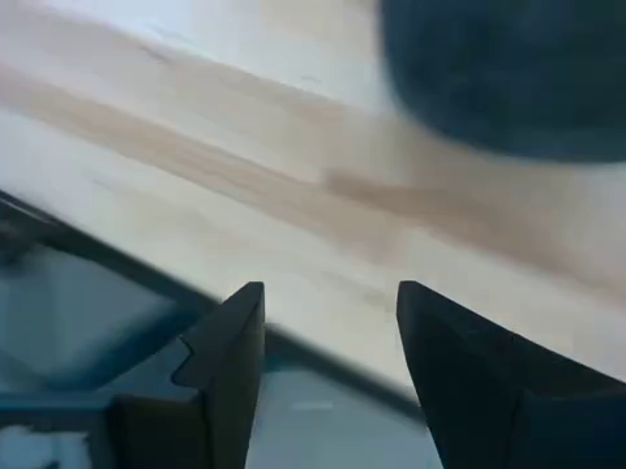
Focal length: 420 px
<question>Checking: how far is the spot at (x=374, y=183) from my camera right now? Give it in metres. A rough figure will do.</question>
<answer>0.21 metres</answer>
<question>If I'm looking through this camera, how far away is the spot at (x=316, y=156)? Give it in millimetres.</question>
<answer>213 millimetres</answer>
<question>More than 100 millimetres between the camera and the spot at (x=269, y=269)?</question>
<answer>yes</answer>
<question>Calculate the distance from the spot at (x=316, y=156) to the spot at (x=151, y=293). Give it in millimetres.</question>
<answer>162 millimetres</answer>
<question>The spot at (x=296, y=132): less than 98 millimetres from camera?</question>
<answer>no</answer>
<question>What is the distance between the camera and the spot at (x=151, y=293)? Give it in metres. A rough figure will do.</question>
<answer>0.29 metres</answer>
